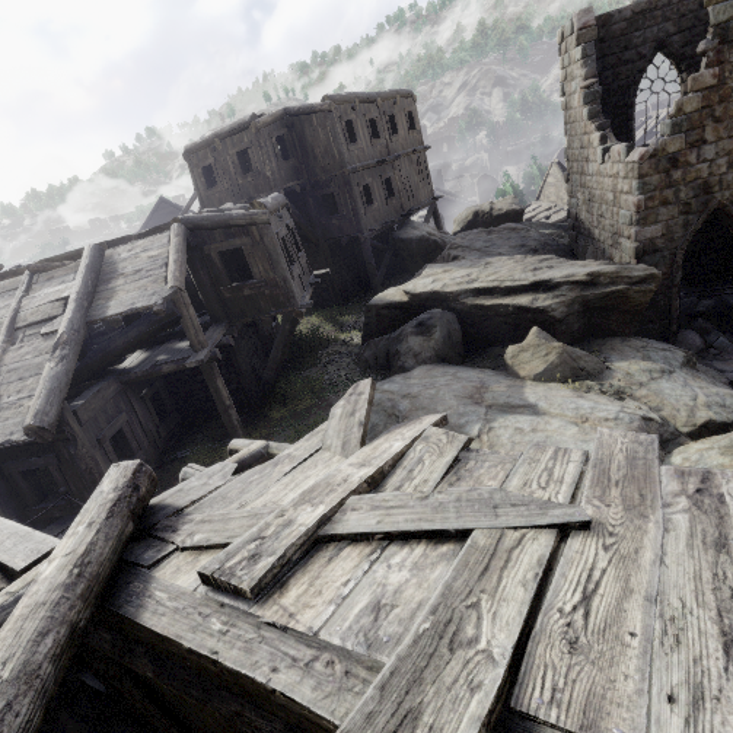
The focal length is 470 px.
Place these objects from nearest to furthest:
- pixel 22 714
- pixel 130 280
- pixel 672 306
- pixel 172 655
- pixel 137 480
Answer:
1. pixel 22 714
2. pixel 172 655
3. pixel 137 480
4. pixel 130 280
5. pixel 672 306

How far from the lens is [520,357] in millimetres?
12311

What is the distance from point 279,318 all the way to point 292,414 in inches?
415

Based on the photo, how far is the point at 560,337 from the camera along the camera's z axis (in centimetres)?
1344

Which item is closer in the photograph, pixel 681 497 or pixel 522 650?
pixel 522 650

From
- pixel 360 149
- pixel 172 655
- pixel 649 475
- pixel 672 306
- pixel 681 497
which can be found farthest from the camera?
pixel 360 149

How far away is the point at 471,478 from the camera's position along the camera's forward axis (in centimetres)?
395

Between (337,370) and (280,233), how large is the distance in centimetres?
471

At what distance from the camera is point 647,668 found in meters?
2.03

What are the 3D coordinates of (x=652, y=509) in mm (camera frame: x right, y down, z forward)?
(1898, 965, 3196)

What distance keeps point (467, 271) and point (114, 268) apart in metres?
10.4

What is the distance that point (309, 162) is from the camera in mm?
22053

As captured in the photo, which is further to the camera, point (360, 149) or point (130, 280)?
point (360, 149)

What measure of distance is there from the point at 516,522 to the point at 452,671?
128 centimetres

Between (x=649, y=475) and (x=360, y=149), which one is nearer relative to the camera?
(x=649, y=475)

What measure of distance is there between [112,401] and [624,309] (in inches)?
538

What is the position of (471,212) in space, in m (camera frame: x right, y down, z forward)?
(6.71, -9.95, 31.91)

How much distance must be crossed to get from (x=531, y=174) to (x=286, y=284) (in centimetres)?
5589

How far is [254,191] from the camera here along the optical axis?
21330 millimetres

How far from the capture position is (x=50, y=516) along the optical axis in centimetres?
1014

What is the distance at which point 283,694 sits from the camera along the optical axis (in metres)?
2.23

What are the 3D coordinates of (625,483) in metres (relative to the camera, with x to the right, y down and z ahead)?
(1.92, 0.88, 3.56)

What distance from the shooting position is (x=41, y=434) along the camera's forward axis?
347 inches
